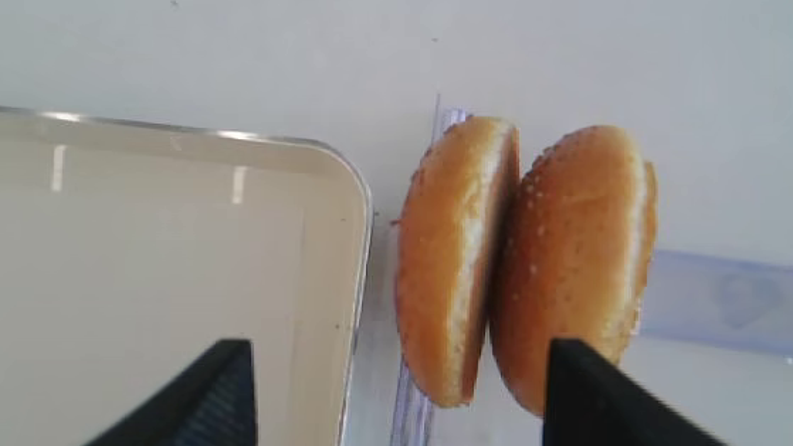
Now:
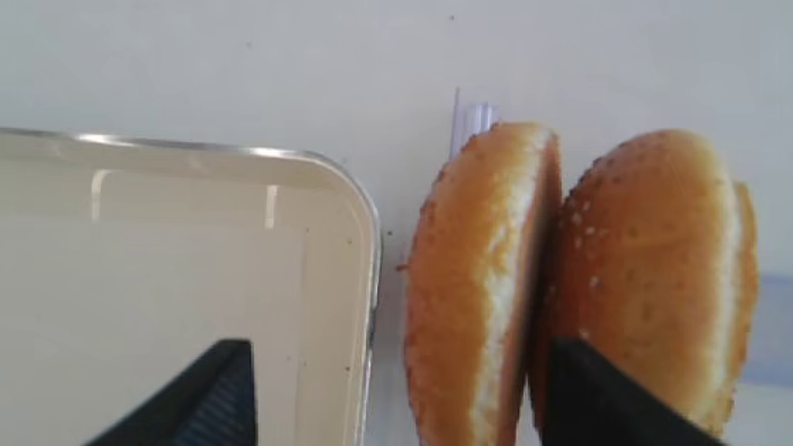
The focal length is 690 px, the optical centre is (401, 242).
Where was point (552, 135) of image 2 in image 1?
[513, 128]
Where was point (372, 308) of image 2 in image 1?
[362, 274]
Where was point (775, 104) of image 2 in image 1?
[689, 117]
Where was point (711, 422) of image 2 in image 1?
[622, 328]
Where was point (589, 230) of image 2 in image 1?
[538, 195]
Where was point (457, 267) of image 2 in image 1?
[440, 213]
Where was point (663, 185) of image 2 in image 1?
[593, 160]
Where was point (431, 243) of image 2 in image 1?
[421, 197]
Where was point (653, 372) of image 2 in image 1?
[581, 293]
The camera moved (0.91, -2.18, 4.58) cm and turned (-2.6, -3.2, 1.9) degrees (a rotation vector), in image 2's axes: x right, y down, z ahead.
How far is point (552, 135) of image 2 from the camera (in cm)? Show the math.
Same point in image 1: (513, 128)
Lens distortion: small
Without the rotation = (513, 128) rotated by (2.6, 3.2, -1.9) degrees = (550, 90)
Disparity in y = 90 − 135 = -45 px
Pixels from centre = 90 − 242 = -152 px
Depth = (focal length × move down − pixels from centre × move ahead) / disparity = (690 × (-2.18) − (-152) × 4.58) / (-45) = (-1504.2 − (-696.16)) / (-45) = -808.04 / (-45) = 18.0 cm
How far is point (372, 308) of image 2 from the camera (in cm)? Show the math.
Same point in image 1: (362, 274)
Lens distortion: small
Without the rotation = (362, 274) rotated by (2.6, 3.2, -1.9) degrees = (401, 243)
Disparity in y = 243 − 308 = -65 px
Pixels from centre = 243 − 242 = 1 px
Depth = (focal length × move down − pixels from centre × move ahead) / disparity = (690 × (-2.18) − 1 × 4.58) / (-65) = (-1504.2 − 4.58) / (-65) = -1508.78 / (-65) = 23.2 cm
